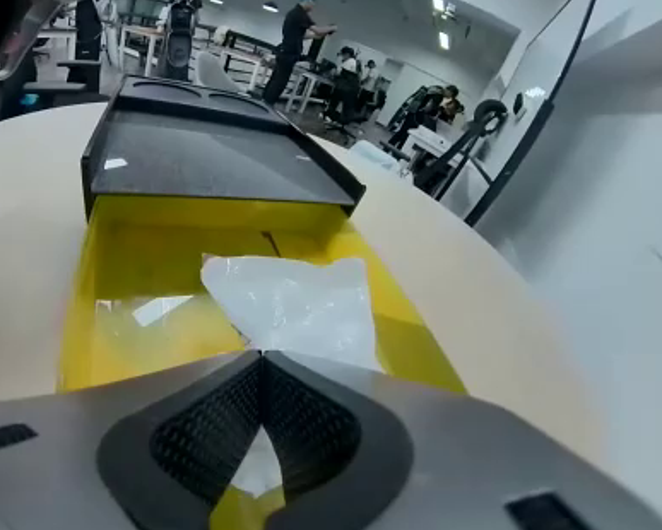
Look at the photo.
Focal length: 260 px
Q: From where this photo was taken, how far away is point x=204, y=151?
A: It's 17.8 centimeters away.
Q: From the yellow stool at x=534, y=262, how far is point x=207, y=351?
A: No yellow stool in view, so I can't say.
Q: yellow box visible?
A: Yes
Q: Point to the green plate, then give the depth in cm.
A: There isn't a green plate in this view.
